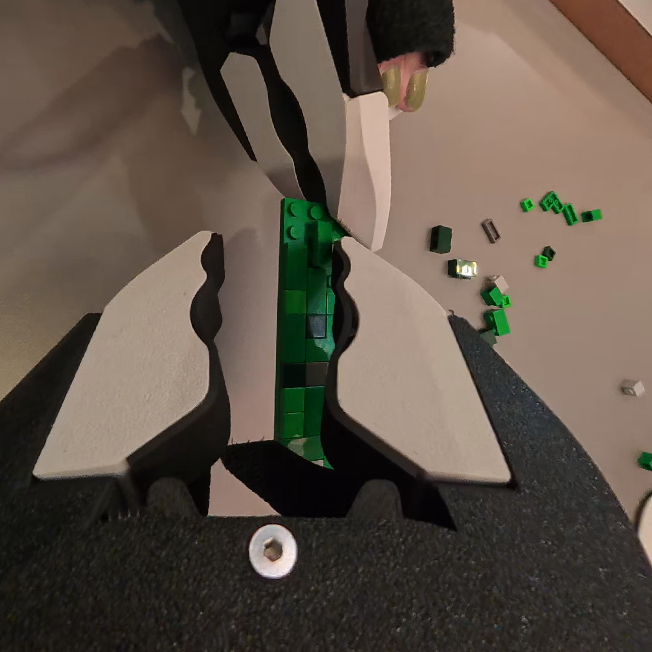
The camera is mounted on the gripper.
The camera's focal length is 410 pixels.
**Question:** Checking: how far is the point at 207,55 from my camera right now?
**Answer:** roughly 15.2 cm

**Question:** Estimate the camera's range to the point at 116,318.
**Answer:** roughly 8.6 cm

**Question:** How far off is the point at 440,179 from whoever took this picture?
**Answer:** roughly 27.2 cm

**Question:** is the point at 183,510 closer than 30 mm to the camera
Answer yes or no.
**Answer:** no

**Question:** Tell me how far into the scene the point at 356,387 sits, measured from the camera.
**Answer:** roughly 7.9 cm

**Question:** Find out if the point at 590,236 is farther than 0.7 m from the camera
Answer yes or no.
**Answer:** no

